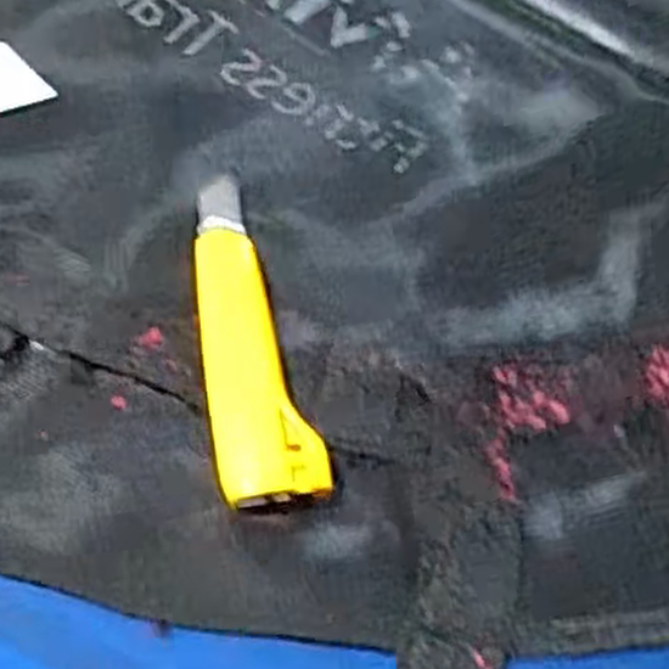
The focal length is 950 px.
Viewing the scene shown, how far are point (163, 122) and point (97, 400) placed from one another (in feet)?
0.532

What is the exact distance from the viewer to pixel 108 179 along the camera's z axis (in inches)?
17.62

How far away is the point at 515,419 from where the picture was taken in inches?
15.71

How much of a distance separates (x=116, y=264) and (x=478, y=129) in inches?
7.95

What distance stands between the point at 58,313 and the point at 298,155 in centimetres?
14.7

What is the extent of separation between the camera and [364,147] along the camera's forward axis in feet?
1.598

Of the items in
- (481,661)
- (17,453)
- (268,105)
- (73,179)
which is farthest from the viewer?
(268,105)

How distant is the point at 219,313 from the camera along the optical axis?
15.89 inches

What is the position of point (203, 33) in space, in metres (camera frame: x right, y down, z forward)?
(-0.070, -0.158, 0.517)

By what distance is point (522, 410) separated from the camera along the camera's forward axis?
40.2 centimetres

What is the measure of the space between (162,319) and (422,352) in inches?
4.42

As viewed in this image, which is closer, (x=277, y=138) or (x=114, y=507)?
(x=114, y=507)

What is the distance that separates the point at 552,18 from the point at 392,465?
32.4cm

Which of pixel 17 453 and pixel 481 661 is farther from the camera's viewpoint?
pixel 17 453

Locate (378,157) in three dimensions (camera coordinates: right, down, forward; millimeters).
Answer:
(21, -86, 483)

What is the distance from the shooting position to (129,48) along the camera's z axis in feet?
1.663

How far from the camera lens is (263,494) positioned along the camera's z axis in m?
0.349

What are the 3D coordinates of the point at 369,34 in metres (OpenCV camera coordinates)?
(0.018, -0.161, 0.537)

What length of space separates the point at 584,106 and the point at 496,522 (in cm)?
26.4

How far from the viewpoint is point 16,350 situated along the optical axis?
15.19 inches

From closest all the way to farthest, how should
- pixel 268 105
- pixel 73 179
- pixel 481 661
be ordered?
1. pixel 481 661
2. pixel 73 179
3. pixel 268 105

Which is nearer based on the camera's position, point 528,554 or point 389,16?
point 528,554

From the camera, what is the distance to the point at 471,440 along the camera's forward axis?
0.388m
